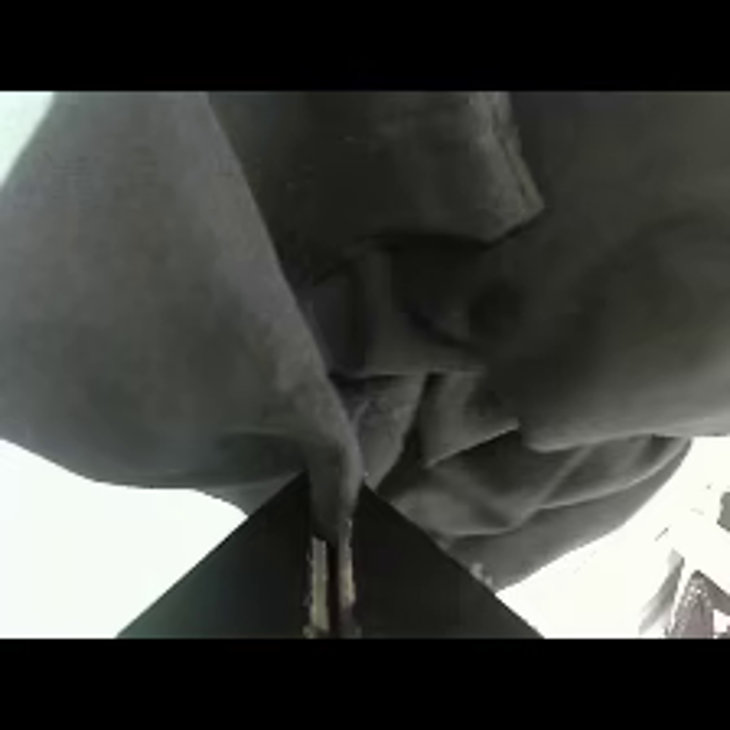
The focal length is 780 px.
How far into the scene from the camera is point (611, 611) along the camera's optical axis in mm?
482

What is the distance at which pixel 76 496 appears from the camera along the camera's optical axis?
6.75 inches

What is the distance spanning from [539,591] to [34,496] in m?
0.29

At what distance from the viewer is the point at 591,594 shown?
0.45 metres

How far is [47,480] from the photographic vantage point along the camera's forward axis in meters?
0.16

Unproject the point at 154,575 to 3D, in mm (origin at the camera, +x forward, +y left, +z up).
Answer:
(197, 47, -50)

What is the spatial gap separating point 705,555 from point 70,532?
0.49m

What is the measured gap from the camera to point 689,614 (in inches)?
22.33

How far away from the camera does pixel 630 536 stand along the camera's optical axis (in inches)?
17.91

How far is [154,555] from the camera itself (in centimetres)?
19.5

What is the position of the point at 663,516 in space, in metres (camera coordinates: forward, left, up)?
(0.483, -0.199, -0.086)

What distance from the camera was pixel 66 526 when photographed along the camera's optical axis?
173 millimetres

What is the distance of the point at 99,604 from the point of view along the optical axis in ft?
0.62

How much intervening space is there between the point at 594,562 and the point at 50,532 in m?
0.33

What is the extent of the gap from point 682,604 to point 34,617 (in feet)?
1.69

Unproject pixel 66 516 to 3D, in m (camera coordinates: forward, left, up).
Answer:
(0.172, 0.060, -0.031)
